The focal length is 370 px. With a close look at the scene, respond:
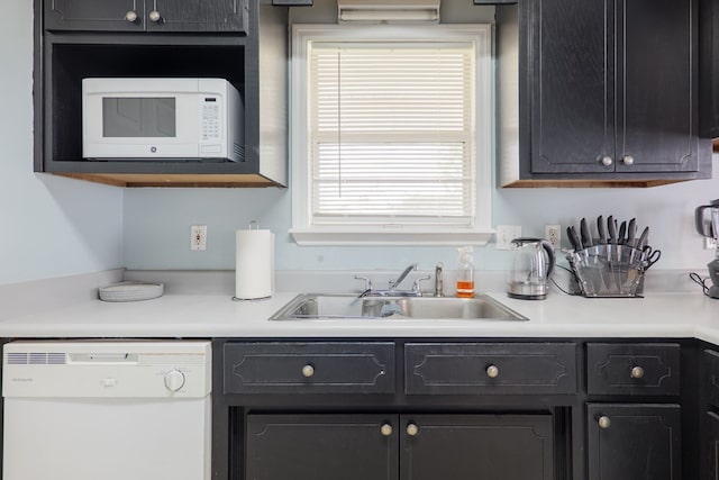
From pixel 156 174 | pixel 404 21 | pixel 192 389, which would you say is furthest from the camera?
pixel 404 21

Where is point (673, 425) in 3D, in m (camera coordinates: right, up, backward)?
(0.97, -0.57, -1.14)

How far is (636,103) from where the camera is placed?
4.82 ft

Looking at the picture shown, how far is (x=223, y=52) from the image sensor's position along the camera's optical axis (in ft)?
4.90

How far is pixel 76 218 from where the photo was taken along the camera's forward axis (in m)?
1.53

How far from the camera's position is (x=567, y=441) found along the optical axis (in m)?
1.20

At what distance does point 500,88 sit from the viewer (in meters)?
1.77

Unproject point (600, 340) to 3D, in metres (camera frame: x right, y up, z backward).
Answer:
(0.76, -0.32, -1.17)

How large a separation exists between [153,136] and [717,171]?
8.39 ft

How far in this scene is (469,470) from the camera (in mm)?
1175

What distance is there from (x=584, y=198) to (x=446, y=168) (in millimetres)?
681

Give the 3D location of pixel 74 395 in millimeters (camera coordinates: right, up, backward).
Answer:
(-855, -466, -1108)

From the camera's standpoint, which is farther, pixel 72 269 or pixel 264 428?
pixel 72 269

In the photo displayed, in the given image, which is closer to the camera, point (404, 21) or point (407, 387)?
point (407, 387)

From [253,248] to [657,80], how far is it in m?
1.79

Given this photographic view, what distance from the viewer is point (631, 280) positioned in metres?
1.67

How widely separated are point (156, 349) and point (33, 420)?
418 millimetres

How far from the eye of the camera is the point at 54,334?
1152 mm

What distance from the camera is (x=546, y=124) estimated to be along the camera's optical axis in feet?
4.82

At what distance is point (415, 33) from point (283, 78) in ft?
2.25

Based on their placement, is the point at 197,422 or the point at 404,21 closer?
the point at 197,422

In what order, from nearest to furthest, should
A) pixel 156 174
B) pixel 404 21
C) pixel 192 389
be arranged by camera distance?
pixel 192 389 → pixel 156 174 → pixel 404 21

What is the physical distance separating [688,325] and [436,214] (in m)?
1.04
